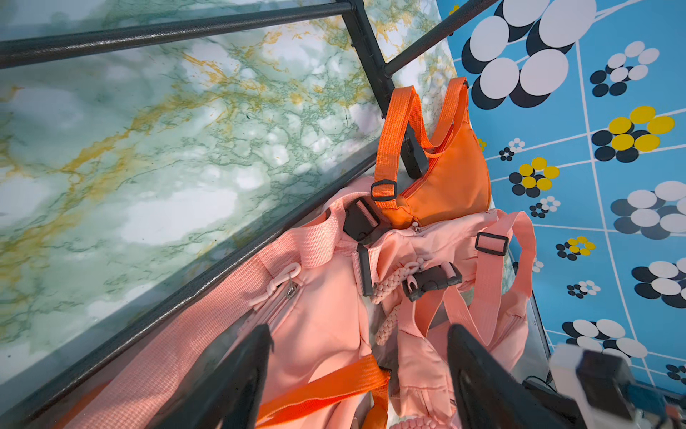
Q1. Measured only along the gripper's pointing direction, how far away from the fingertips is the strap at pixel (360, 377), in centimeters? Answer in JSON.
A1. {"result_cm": 7.4}

